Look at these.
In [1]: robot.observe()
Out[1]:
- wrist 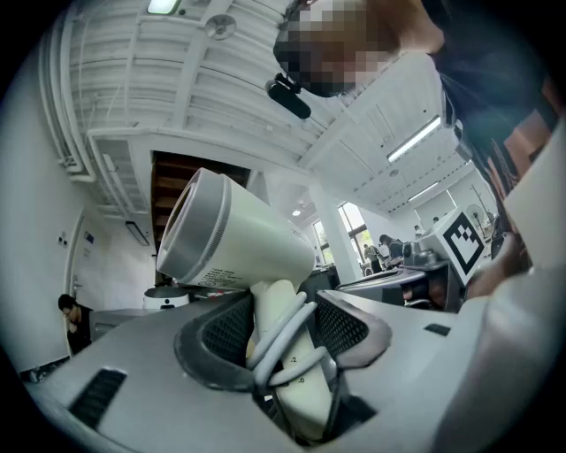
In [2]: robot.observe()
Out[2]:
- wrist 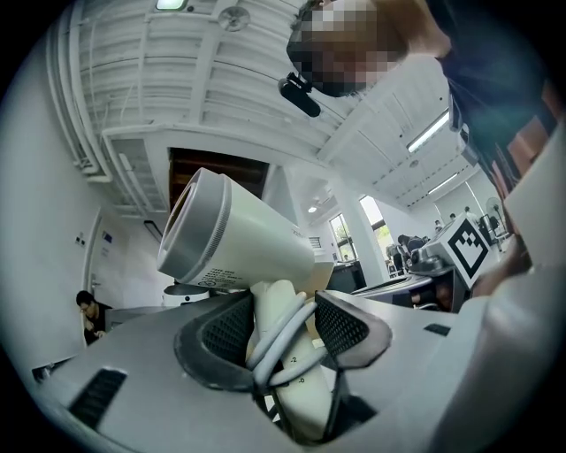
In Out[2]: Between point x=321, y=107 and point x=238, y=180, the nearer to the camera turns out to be point x=321, y=107.
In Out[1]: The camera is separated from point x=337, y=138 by 1.47m.
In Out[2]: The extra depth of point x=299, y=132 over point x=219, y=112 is 0.40m.
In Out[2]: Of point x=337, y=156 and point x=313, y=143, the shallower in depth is point x=313, y=143.
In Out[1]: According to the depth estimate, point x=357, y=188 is 2.91m from the camera.
